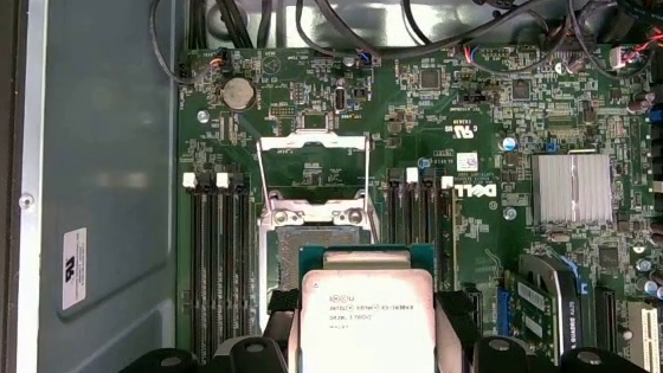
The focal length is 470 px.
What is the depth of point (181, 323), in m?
0.29
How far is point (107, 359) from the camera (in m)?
0.22
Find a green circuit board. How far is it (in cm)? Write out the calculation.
Position in the image: (468, 128)
Endpoints: (177, 206), (652, 196)
Apparent size = √((652 - 177)² + (206 - 196)²) = 475 px
True size ≈ 30.1 cm
Depth = focal length × true size / apparent size = 470 × 30.1 / 475 = 29.8 cm
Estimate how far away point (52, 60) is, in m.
0.17
